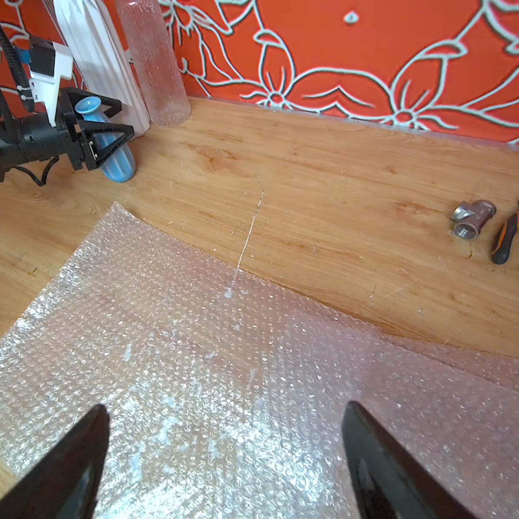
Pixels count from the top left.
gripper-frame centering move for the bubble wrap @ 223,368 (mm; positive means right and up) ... [-6, -167]
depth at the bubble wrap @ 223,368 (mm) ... 328
